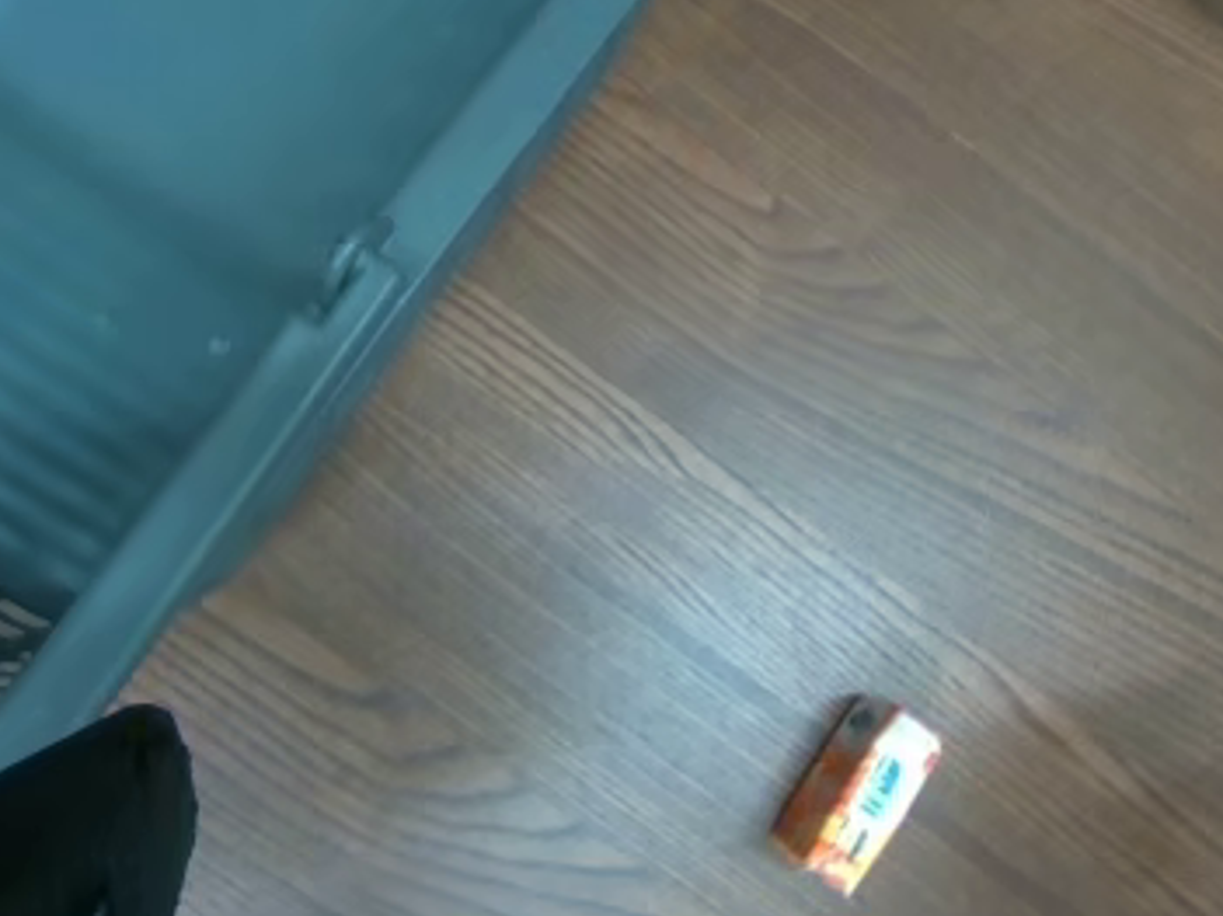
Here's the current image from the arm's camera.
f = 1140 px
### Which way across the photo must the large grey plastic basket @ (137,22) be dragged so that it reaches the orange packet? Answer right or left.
right

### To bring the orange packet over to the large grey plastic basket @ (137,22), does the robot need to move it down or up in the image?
up

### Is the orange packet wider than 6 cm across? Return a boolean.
false

